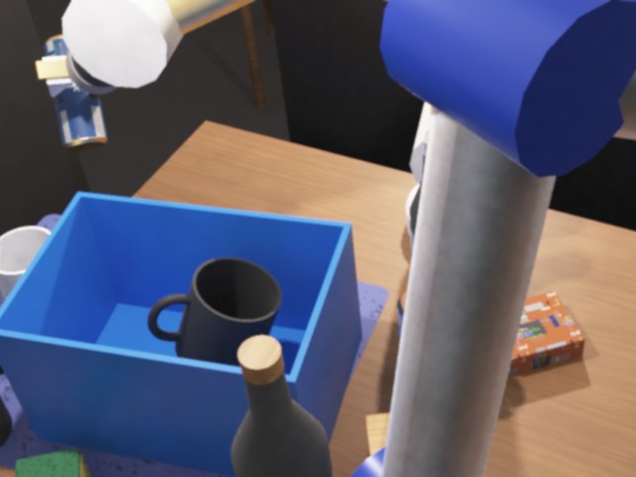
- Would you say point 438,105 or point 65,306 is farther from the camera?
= point 65,306
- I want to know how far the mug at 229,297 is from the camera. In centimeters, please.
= 100.1
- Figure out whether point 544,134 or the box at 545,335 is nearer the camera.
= point 544,134
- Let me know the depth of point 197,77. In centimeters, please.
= 284.5
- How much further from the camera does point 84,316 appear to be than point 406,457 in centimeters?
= 40.8
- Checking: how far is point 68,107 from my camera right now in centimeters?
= 114.1
